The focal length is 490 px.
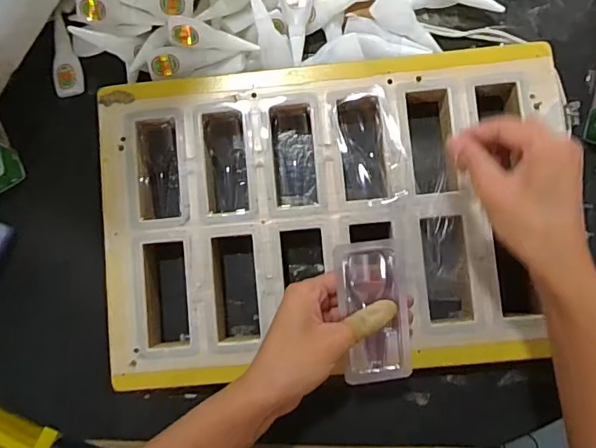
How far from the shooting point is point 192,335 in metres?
0.431

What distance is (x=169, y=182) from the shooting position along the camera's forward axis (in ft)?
1.472

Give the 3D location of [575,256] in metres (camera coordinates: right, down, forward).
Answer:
(0.176, 0.021, 0.310)

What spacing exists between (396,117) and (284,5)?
0.155 m

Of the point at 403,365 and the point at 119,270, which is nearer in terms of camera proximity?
the point at 403,365

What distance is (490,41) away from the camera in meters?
0.473

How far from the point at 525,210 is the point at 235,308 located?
0.273 metres

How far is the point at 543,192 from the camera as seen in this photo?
0.311m

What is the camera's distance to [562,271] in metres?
0.313

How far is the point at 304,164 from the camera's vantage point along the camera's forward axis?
45.1 cm

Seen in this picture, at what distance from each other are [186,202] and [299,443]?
0.250 m

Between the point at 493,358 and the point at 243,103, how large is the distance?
1.038ft

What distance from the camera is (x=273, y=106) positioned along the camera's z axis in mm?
446

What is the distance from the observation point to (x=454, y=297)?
1.502 feet

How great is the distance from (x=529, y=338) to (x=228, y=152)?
0.307 m

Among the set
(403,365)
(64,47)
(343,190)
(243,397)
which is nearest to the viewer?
(243,397)

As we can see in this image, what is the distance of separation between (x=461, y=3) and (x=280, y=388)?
1.273 ft

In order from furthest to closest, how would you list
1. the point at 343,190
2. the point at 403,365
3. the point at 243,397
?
the point at 343,190, the point at 403,365, the point at 243,397

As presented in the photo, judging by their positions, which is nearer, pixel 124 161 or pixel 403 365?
pixel 403 365

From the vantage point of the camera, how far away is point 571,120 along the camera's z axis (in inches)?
17.73

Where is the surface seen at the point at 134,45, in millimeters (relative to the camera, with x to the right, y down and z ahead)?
(-161, -176, 481)

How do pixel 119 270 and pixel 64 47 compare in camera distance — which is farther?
pixel 64 47

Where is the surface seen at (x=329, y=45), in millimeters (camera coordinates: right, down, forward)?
(31, -172, 470)
